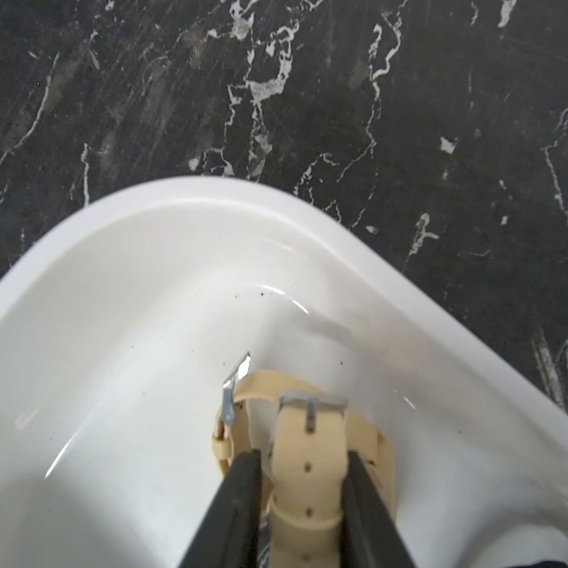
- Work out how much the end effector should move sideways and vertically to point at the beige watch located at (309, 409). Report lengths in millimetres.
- 1 mm right and 22 mm up
